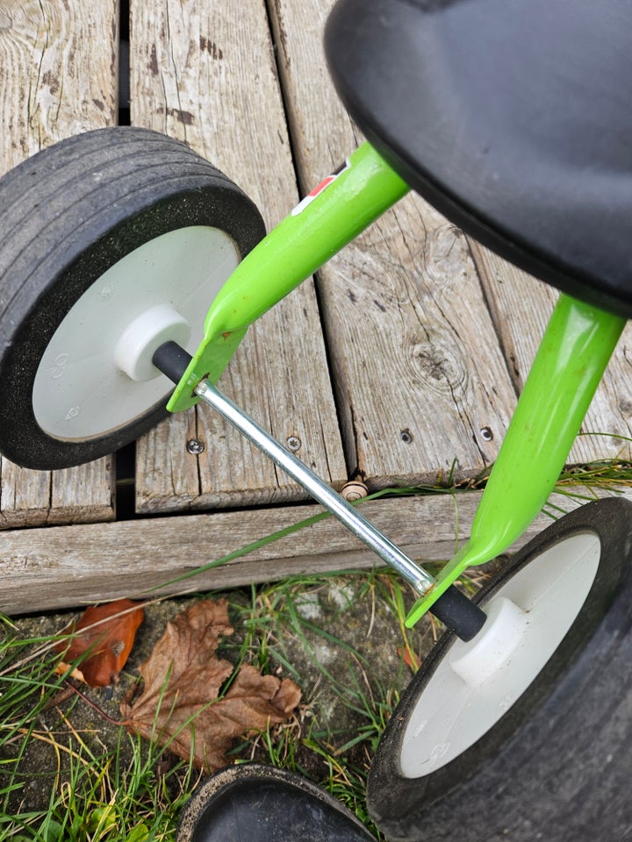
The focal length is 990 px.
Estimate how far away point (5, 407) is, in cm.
50.8
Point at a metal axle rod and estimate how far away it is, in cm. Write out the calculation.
Position in the image: (326, 497)
Opposite edges: (158, 350), (477, 629)
Apparent span = √((477 − 158)² + (629 − 350)²) = 424 px
True span ≈ 21.7 cm
Depth = focal length × true span / apparent span = 990 × 21.7 / 424 = 50.7 cm
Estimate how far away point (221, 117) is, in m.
0.758
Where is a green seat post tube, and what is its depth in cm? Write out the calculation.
Position in the image: (538, 434)
Opposite edges: (412, 624), (599, 310)
Apparent span = √((599 − 412)² + (624 − 310)²) = 365 px
True span ≈ 16.1 cm
Depth = focal length × true span / apparent span = 990 × 16.1 / 365 = 43.7 cm
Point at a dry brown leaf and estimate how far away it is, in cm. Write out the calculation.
Position in the image: (198, 690)
Opposite edges: (154, 648), (256, 731)
Apparent span = √((256 − 154)² + (731 − 648)²) = 132 px
True span ≈ 8.4 cm
Depth = focal length × true span / apparent span = 990 × 8.4 / 132 = 63.0 cm
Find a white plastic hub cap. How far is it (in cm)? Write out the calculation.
Position in the image: (500, 655)
Opposite edges: (404, 774), (595, 536)
Apparent span = √((595 − 404)² + (774 − 536)²) = 305 px
True span ≈ 14.8 cm
Depth = focal length × true span / apparent span = 990 × 14.8 / 305 = 48.0 cm
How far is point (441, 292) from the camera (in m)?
0.727
